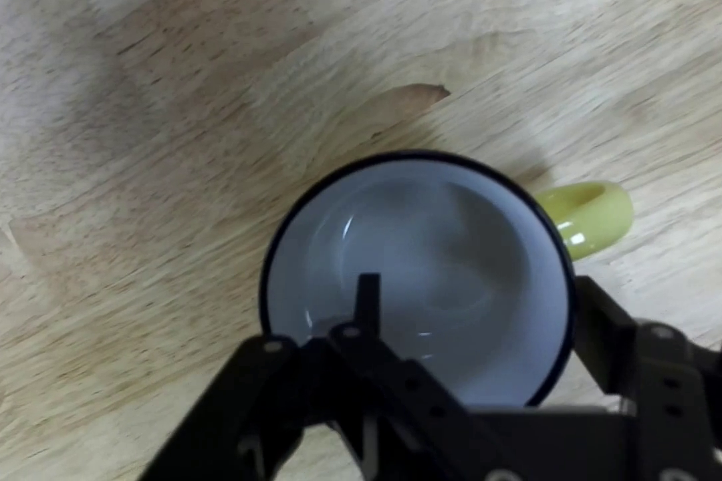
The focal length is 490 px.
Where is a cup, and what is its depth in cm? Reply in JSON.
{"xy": [424, 248], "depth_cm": 21.7}
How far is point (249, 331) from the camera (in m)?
0.246
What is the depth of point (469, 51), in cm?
21.4
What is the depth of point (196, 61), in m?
0.224
